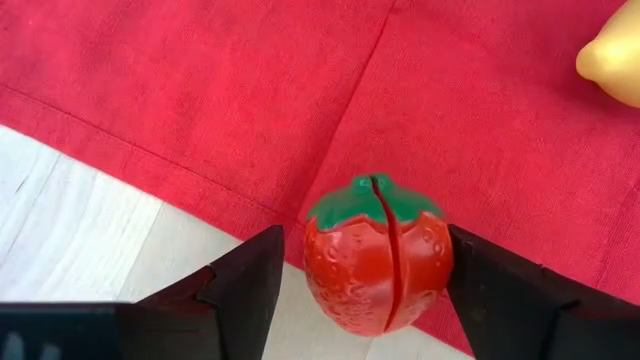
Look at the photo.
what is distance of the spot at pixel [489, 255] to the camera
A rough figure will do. 8 cm, roughly.
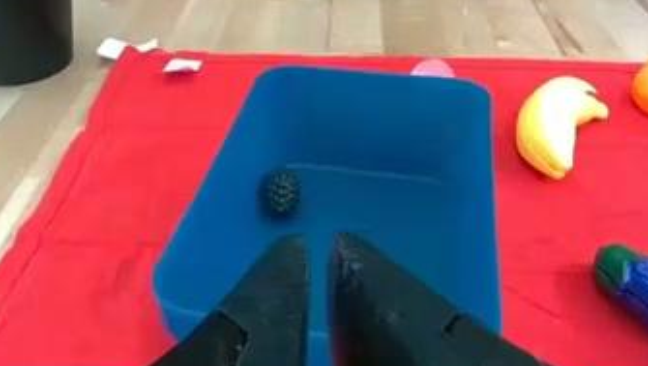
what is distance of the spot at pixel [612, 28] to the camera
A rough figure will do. 55 cm, roughly.
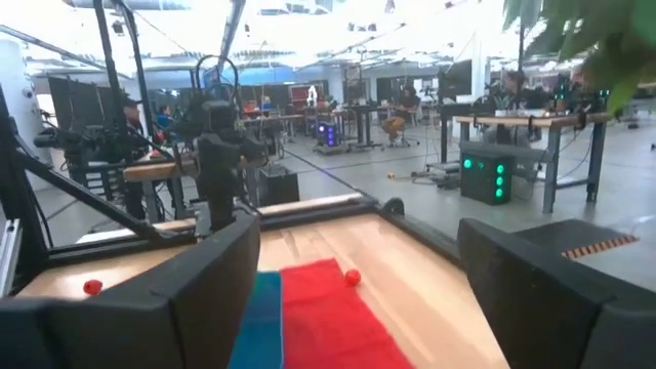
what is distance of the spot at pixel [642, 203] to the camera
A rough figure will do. 312 cm, roughly.
